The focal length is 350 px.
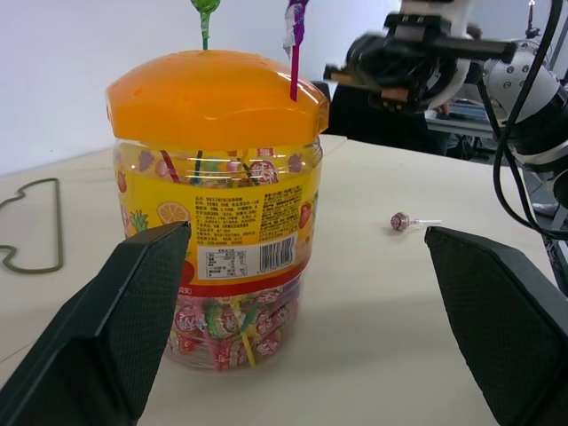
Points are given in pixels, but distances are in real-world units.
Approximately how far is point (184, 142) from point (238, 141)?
28 millimetres

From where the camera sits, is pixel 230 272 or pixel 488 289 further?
pixel 230 272

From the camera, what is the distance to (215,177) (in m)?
0.182

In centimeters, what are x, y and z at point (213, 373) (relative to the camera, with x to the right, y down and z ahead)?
(-5.1, 11.7, 25.6)

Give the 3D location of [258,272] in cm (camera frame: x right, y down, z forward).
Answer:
(-1.5, 3.5, 21.1)

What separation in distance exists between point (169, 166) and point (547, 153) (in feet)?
1.074

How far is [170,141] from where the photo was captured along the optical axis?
0.590 feet

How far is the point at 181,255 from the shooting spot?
0.094 meters

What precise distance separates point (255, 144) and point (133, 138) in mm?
66

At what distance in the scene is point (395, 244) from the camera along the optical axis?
16.66 inches

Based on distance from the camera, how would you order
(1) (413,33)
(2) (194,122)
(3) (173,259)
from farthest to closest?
(1) (413,33), (2) (194,122), (3) (173,259)

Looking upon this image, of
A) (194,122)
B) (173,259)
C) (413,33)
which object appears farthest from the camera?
(413,33)

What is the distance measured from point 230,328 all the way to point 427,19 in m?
0.261

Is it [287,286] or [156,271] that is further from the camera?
[287,286]

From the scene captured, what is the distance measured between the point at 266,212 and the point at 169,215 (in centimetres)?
5.4

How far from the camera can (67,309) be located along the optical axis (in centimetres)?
6.0

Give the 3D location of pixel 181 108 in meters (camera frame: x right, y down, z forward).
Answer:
(-0.050, -0.052, 0.172)

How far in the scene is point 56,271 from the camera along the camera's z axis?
328 mm

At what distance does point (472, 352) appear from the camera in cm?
7.7

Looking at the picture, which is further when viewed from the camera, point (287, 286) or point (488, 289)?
point (287, 286)

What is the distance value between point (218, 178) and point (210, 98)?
4.0 cm

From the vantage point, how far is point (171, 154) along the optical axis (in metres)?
0.186

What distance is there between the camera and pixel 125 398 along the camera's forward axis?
0.064 meters
